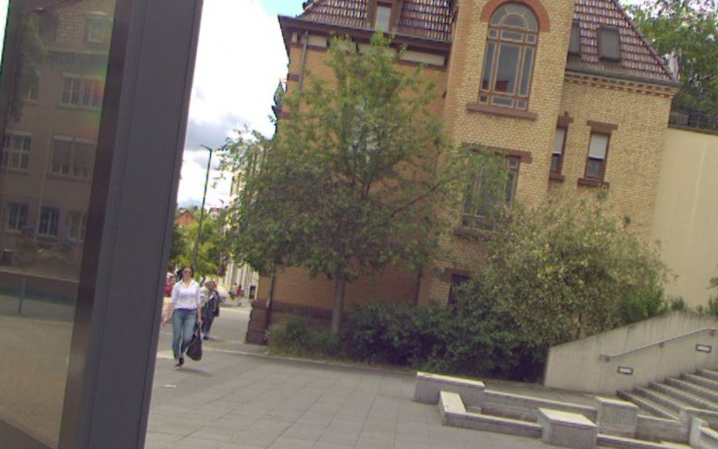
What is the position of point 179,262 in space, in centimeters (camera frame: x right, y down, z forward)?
(-70, 14, 357)

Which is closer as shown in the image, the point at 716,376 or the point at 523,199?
the point at 716,376

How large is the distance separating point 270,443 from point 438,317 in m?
13.0

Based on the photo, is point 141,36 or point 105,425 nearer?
point 141,36

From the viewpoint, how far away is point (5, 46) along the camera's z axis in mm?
4116

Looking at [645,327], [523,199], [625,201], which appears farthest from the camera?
[625,201]

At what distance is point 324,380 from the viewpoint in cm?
1663

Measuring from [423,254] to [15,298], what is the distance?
37.5 ft

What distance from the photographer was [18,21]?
3952 millimetres

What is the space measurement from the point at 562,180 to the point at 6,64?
24.0 meters

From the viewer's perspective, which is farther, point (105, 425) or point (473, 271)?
point (473, 271)

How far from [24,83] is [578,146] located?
24194 mm

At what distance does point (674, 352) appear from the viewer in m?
20.7

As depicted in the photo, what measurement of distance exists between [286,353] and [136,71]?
19640mm

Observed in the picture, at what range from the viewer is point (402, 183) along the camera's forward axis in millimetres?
21710

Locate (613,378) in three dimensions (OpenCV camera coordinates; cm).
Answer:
(585, 339, 2077)

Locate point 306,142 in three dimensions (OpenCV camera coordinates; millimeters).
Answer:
(-1279, -1937, 22892)

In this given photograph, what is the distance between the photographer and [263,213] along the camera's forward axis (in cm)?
2113

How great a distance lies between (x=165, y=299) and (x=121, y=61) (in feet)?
2.69

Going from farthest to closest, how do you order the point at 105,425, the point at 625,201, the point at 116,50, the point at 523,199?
the point at 625,201
the point at 523,199
the point at 105,425
the point at 116,50

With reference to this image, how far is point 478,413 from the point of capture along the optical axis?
14.6 m

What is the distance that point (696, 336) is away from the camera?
20.7 m

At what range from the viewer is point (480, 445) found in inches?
415
